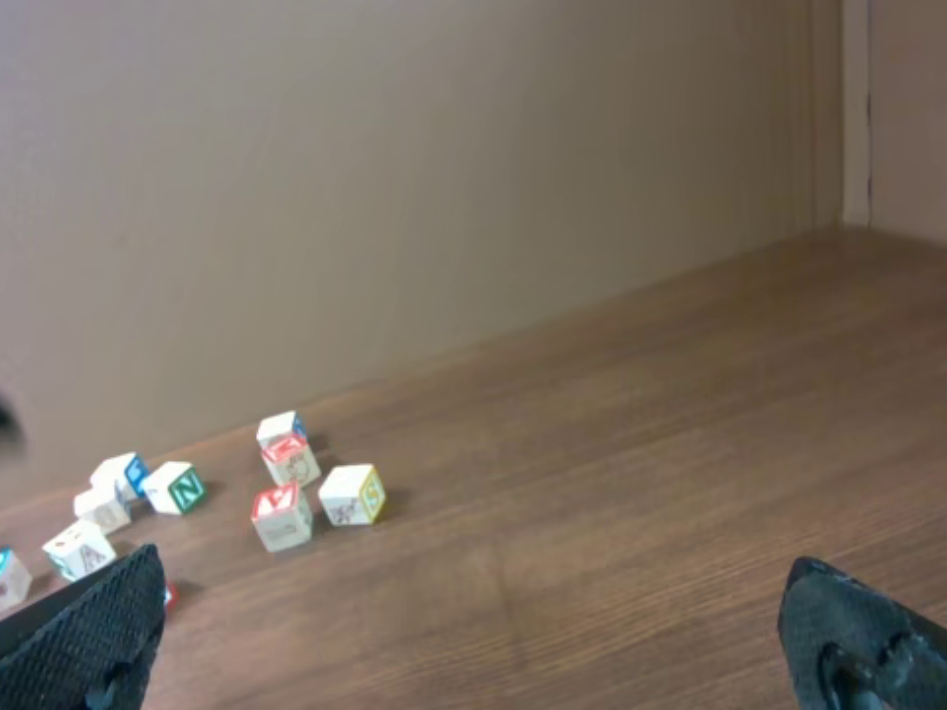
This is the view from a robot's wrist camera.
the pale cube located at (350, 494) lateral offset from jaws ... Left by 8.3 centimeters.
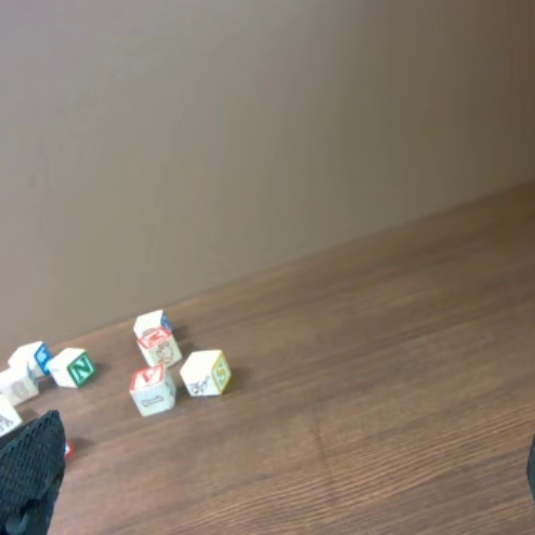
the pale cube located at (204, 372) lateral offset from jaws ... Left by 8.3 centimeters.
